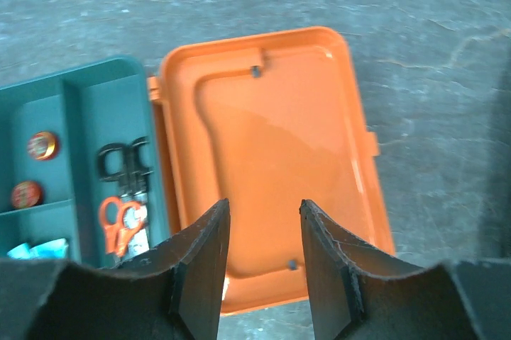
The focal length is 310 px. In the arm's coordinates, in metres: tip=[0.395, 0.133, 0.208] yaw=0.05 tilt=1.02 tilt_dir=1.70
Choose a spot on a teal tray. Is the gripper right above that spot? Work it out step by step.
Teal tray: at (84, 103)
Where the gripper would land: (283, 207)
Offset right in the image ≈ -0.177 m
Offset up in the image ≈ 0.094 m
Image right, in the arm's axes = (cos(yaw), sin(yaw)) = (cos(0.05), sin(0.05)) = (0.999, 0.050)
Image up, in the arm's axes = (-sin(yaw), cos(yaw)) = (-0.050, 0.999)
Move = offset right × image right + offset up × image up = -0.177 × (0.999, 0.050) + 0.094 × (-0.050, 0.999) = (-0.182, 0.085) m
Target = tip + move = (0.395, 0.133) + (-0.182, 0.085) = (0.213, 0.218) m
Length of the move = √((-0.182)² + 0.085²) = 0.201 m
Lined up (within 0.02 m)? 0.201 ≥ 0.02, so no
